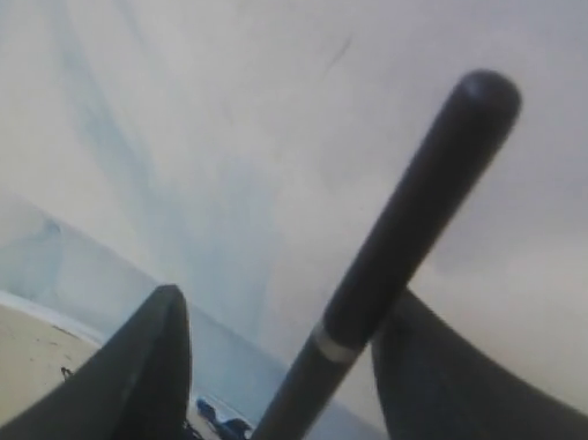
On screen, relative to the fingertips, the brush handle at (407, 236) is higher.
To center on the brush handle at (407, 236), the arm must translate right.
